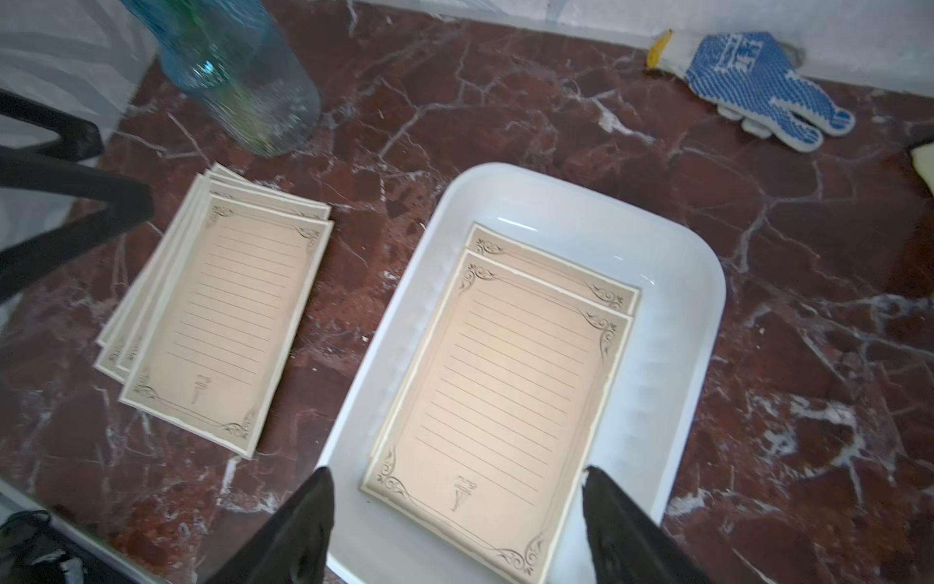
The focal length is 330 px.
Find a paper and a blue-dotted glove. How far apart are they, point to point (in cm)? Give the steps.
Paper: at (484, 441), depth ≈ 32.4 cm
Blue-dotted glove: at (734, 67), depth ≈ 35.4 cm
Difference in the image plane ≈ 45.4 cm
Depth difference = 35.4 - 32.4 = 3.0 cm
Distance = √(difference in the image plane² + depth difference²) = √(45.4² + 3.0²) = 45.5 cm
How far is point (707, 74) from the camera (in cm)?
36.2
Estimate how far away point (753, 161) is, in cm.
35.1
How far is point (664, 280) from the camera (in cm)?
31.1
